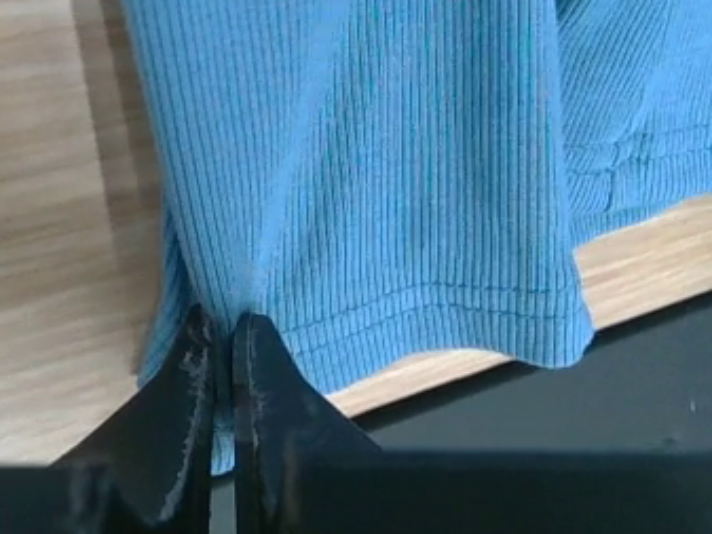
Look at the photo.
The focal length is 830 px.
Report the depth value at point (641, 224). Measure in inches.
8.3 inches.
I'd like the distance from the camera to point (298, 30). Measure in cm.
12.8 centimetres from the camera.
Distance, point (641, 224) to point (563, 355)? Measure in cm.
It comes to 6.1 centimetres.
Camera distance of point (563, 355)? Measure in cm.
Somewhere near 16.5 centimetres.
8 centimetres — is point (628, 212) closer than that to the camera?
no
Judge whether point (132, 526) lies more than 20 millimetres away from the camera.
yes
